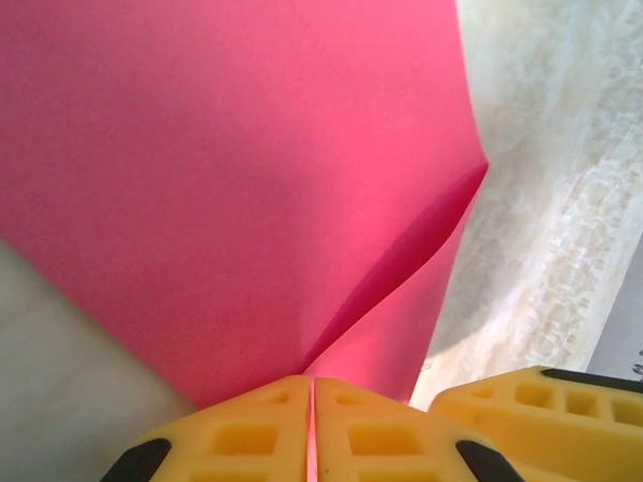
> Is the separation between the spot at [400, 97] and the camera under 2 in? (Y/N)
N
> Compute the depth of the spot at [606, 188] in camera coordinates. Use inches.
10.6 in
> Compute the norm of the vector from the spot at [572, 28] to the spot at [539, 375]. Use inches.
4.7 in
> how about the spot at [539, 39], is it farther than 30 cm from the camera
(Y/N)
N
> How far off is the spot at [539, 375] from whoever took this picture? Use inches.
4.5 in
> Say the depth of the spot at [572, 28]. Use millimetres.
149 mm
